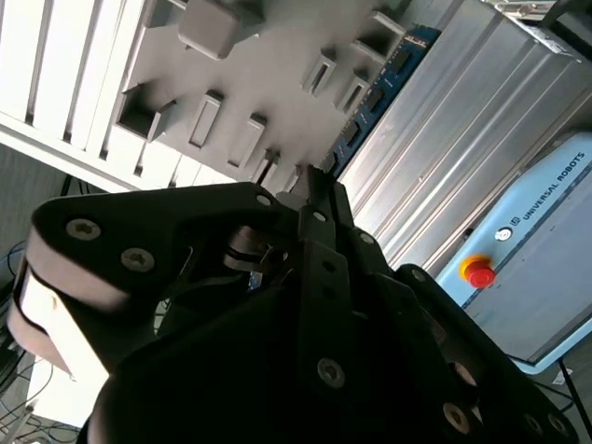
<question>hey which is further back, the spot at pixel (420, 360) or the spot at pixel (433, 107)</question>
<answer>spot at pixel (433, 107)</answer>
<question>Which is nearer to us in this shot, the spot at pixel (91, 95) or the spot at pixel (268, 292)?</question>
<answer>spot at pixel (268, 292)</answer>
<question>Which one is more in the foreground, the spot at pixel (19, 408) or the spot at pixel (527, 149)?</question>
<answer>spot at pixel (527, 149)</answer>
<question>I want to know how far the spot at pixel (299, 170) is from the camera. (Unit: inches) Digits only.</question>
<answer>15.2</answer>
